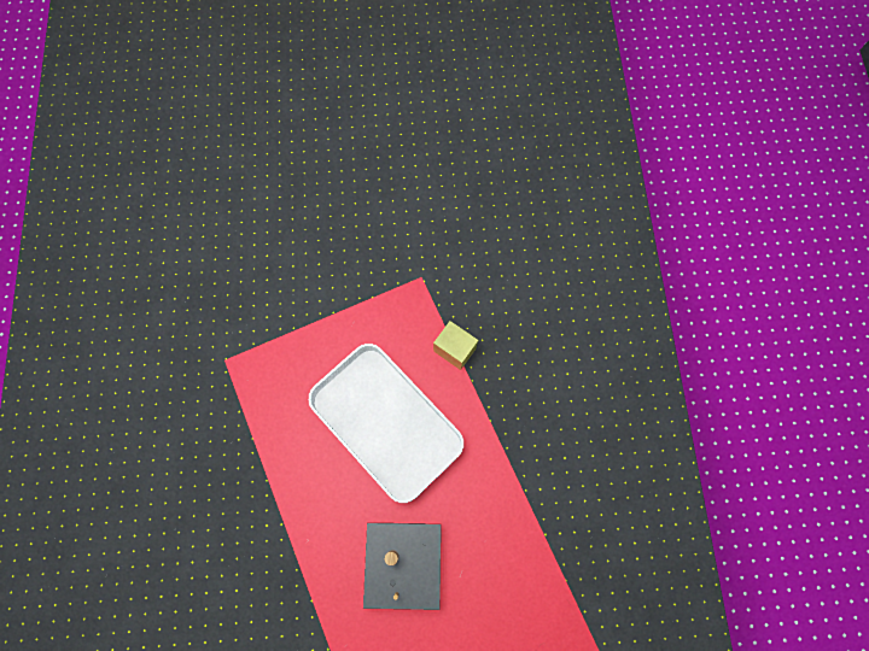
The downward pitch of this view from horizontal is 74°.
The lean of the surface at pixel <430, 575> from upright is 90°.
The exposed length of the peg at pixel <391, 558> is 0.032 m.
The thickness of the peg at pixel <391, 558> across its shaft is 0.017 m.
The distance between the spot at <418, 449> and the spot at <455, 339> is 0.167 m.
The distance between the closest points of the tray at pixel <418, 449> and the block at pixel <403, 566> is 0.027 m.
